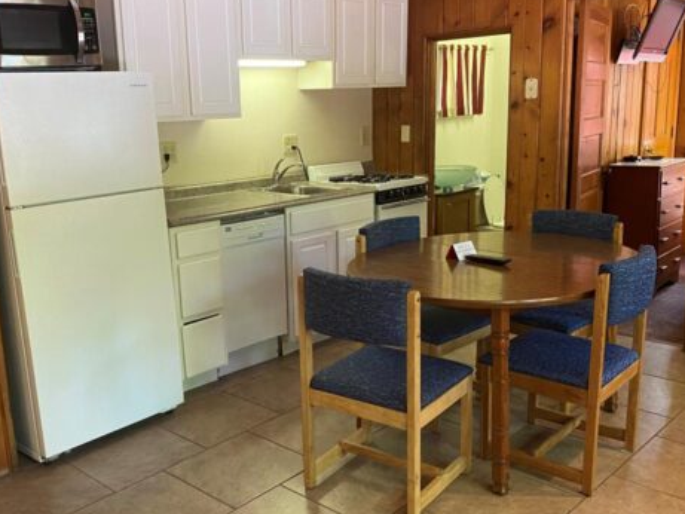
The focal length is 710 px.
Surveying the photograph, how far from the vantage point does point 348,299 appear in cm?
226

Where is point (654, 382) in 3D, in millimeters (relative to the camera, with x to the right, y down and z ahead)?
(1573, 633, 3579)

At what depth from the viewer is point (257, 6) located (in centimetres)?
381

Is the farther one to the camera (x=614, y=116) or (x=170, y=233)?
(x=614, y=116)

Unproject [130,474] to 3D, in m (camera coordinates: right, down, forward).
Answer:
(-0.85, 0.87, 2.83)

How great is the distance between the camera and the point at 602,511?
249 cm

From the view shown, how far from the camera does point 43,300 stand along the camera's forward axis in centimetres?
276

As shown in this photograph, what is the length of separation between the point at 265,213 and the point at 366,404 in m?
1.60

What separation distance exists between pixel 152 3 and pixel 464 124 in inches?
157

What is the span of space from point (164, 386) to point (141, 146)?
3.57ft

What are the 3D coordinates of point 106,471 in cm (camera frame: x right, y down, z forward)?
(-95, 87, 286)

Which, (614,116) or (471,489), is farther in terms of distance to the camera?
(614,116)

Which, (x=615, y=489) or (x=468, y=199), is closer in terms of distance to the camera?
(x=615, y=489)

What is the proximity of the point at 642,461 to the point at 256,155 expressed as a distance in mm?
2775

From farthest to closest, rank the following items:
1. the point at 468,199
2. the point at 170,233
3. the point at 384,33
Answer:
the point at 468,199, the point at 384,33, the point at 170,233

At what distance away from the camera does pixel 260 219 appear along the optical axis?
3.72m

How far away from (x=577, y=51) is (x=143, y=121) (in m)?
2.81

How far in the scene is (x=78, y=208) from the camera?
9.19 feet

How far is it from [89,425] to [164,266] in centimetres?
74

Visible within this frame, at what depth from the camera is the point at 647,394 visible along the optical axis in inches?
136

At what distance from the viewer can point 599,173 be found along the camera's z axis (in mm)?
5079

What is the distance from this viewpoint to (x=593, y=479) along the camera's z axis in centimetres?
259

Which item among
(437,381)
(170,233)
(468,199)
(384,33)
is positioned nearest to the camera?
(437,381)
